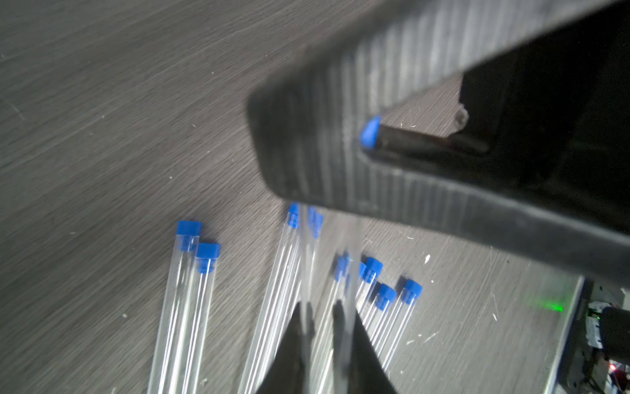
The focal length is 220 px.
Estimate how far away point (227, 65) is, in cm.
20.5
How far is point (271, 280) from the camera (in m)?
0.18
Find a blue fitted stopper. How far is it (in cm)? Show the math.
Location: (386, 297)
Endpoints: (379, 309), (390, 287)
Size in the image = sqrt((390 - 379)**2 + (309 - 287)**2) = 25 px
Real size ~ 2.2 cm
Distance from the camera = focal length * real size / size in the image = 220 * 2.2 / 25 = 19.4 cm
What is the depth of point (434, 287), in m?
0.24
